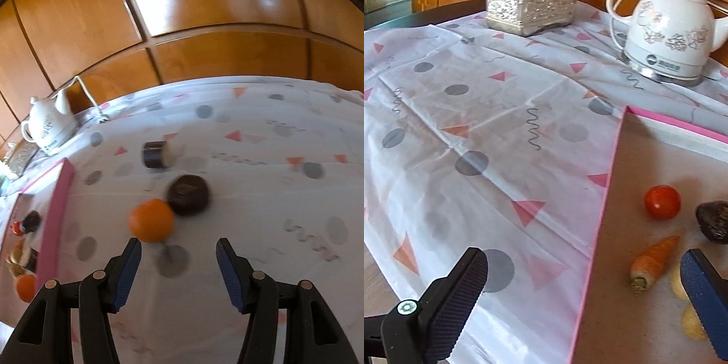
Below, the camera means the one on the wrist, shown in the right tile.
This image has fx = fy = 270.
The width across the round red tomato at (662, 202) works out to 30 mm.
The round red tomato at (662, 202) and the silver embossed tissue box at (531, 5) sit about 434 mm from each other.
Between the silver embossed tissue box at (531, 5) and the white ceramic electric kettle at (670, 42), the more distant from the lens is the silver embossed tissue box.
